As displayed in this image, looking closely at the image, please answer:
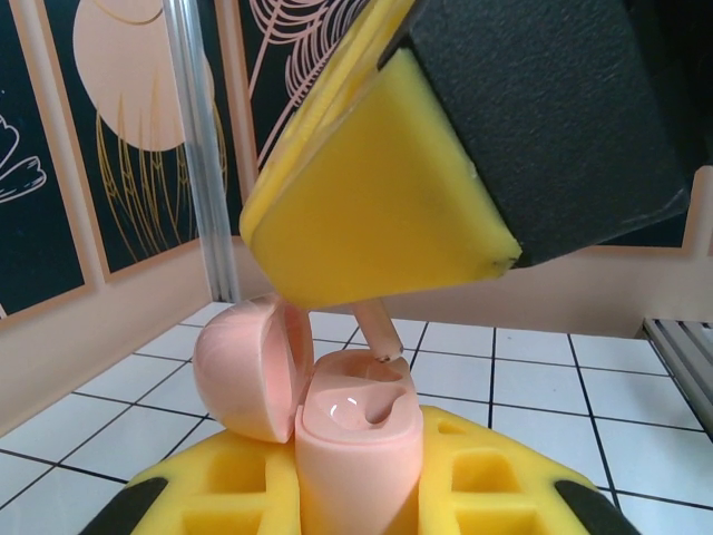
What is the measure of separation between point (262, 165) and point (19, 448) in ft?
1.728

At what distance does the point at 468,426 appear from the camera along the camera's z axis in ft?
0.255

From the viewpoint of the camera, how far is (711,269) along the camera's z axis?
0.608m

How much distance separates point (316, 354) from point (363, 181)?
561mm

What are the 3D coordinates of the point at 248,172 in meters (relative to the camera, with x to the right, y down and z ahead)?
(-0.189, -0.176, 0.791)

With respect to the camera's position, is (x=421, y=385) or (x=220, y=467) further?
(x=421, y=385)

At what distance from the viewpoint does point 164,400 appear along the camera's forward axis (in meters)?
0.522

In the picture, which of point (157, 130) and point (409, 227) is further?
point (157, 130)

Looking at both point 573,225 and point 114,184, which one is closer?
point 573,225

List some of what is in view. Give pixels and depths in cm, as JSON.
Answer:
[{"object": "pink charging case", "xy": [359, 435], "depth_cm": 6.3}, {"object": "pink earbud", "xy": [377, 331], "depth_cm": 8.5}]

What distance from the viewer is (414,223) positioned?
62mm

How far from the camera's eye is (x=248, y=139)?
0.770 m

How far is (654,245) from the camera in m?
0.621

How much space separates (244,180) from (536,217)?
2.579 feet

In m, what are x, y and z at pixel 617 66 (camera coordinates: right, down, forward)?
(0.035, -0.027, 0.059)

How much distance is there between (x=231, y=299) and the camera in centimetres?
87.0

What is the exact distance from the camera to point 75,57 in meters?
0.567

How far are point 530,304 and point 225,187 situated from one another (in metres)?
0.571
